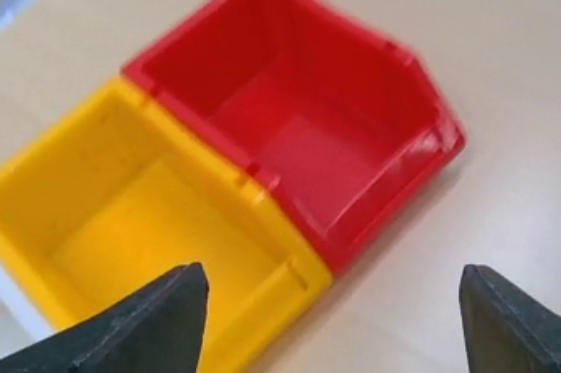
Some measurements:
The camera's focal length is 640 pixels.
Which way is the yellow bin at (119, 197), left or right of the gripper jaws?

Should be left.

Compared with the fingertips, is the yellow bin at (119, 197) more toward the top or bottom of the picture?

The yellow bin at (119, 197) is closer to the top edge than the fingertips.

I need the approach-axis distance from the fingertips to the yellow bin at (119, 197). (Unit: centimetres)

20.5 cm forward.

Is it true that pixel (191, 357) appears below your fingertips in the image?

Yes.

